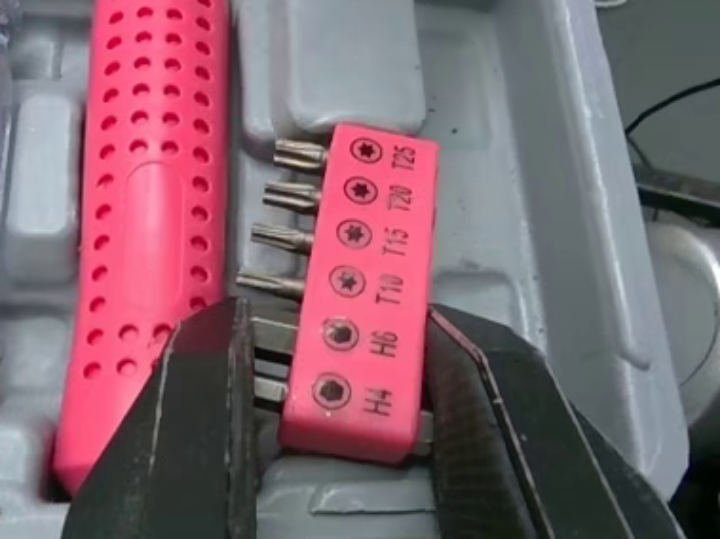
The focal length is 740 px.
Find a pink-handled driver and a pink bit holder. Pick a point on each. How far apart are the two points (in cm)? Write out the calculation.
Pink-handled driver: pixel (154, 169), depth ≈ 10.2 cm
Pink bit holder: pixel (352, 293), depth ≈ 9.4 cm
Difference across the image ≈ 3.2 cm
Depth difference = 10.2 - 9.4 = 0.8 cm
Distance = √(difference across the image² + depth difference²) = √(3.2² + 0.8²) = 3.3 cm
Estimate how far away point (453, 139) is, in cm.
12.9
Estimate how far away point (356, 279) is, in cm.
9.5
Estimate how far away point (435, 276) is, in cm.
11.8
